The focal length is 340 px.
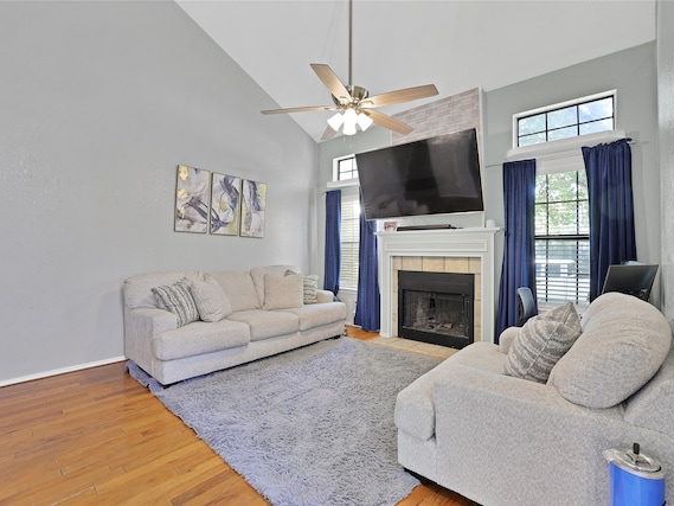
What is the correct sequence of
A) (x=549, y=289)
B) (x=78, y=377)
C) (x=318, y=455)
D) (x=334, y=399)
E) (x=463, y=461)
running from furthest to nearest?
1. (x=549, y=289)
2. (x=78, y=377)
3. (x=334, y=399)
4. (x=318, y=455)
5. (x=463, y=461)

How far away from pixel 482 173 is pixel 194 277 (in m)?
3.48

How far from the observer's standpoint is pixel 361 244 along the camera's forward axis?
16.1 feet

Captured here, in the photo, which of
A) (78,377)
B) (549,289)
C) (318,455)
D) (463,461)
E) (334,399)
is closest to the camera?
(463,461)

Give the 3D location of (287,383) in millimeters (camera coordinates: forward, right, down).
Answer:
(2854, -422, 1106)

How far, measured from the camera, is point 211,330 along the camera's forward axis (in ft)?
9.71

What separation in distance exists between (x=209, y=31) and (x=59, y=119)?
205 cm

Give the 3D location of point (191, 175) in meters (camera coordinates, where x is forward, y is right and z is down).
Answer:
(4.02, -1.74, -0.92)

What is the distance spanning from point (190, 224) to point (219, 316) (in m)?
1.37

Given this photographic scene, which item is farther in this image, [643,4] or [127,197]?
[127,197]

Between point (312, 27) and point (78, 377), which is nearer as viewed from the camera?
point (78, 377)

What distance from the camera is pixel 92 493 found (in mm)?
1585

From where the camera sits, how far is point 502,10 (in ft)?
10.3

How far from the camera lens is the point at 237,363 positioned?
3193mm

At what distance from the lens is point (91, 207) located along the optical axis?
333 cm

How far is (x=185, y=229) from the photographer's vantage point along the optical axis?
3989 millimetres

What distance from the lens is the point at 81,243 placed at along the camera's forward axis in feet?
10.7

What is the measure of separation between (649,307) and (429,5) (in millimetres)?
3237

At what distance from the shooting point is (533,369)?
154cm

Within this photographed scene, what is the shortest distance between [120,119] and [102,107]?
173 mm

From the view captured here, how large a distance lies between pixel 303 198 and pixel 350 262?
1.29 metres

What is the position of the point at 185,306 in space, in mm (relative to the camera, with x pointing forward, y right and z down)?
(3179, -1433, 504)

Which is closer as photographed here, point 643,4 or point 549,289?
point 643,4
